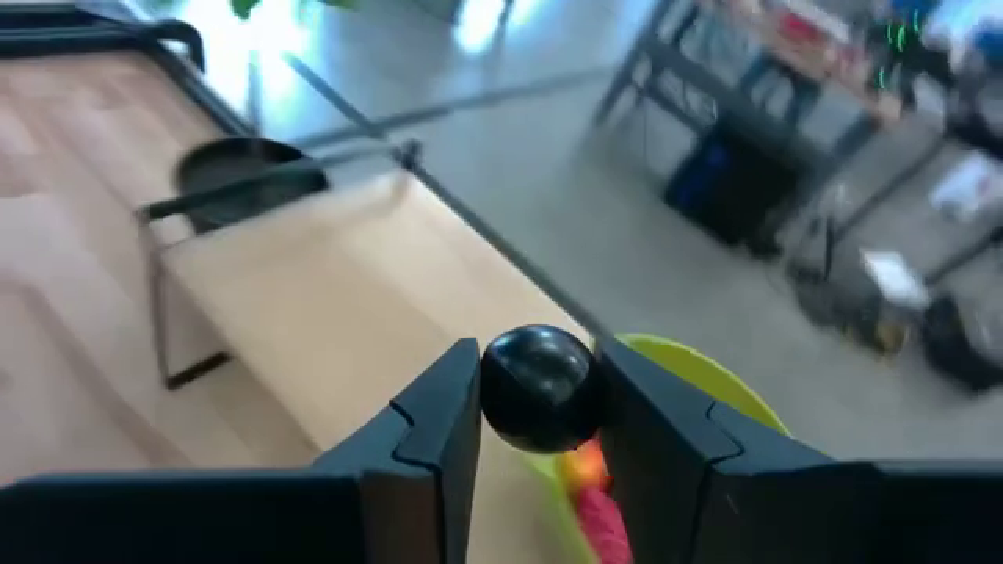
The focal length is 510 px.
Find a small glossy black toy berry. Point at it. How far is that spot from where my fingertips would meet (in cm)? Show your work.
Where the fingertips would meet: pixel (547, 365), depth ≈ 10.9 cm
Small glossy black toy berry: pixel (536, 381), depth ≈ 9.4 cm
Forward = object depth - fingertip depth = 9.4 - 10.9 = -1.5 cm
Right of the fingertips ≈ -0.3 cm
Down from the fingertips ≈ 0.0 cm
Straight-line distance = √(forward² + right² + down²) = √((-1.5)² + (-0.3)² + 0.0²) = 1.5 cm
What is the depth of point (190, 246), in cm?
29.8
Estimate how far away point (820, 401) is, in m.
2.078
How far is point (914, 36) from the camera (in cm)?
242.4
